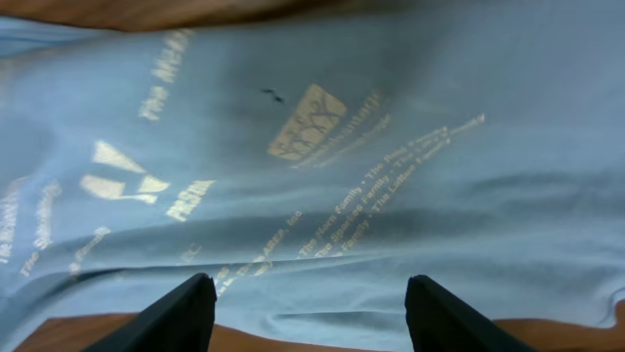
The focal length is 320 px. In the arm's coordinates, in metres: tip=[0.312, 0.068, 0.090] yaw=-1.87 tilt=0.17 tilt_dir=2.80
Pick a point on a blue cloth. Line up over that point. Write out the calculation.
Blue cloth: pixel (315, 159)
Spot straight below the gripper: (311, 158)
Gap right in the picture: about 0.003 m
Gap up in the picture: about -0.006 m
Picture right, in the arm's axes = (cos(yaw), sin(yaw)) = (cos(-1.87), sin(-1.87)) = (-0.295, -0.956)
Picture up, in the arm's axes = (-sin(yaw), cos(yaw)) = (0.956, -0.295)
Move = gap right * picture right + gap up * picture up = 0.003 * (-0.295, -0.956) + (-0.006) * (0.956, -0.295) = (-0.007, -0.001) m
Target = tip + move = (0.312, 0.068) + (-0.007, -0.001) = (0.305, 0.067) m
Length of the move = sqrt((-0.007)^2 + (-0.001)^2) = 0.007 m
Already lined up (within 0.02 m)? 0.007 < 0.02, so yes
